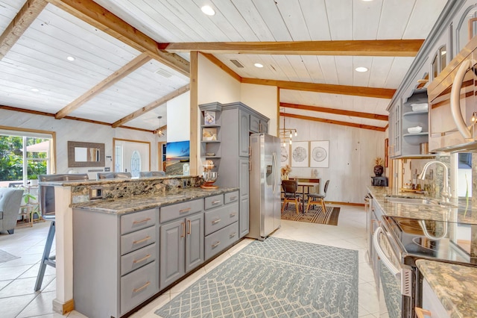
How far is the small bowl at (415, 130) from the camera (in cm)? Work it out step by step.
Opposite edges: (407, 131), (422, 128)
Physical size: about 17.2 cm
Apparent size = sqrt((422 - 407)^2 + (131 - 128)^2) = 15 px
Focal length: about 240 px
Distance from the camera = focal length * physical size / apparent size = 240 * 17.2 / 15 = 275.2 cm
